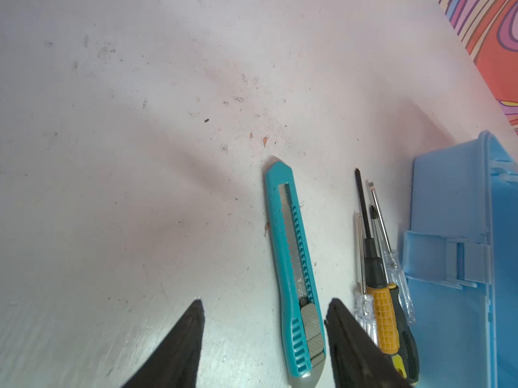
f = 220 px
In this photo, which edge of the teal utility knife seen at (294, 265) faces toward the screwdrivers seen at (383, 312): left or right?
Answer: right
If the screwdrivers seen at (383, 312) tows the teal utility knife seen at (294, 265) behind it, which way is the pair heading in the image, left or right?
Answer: right
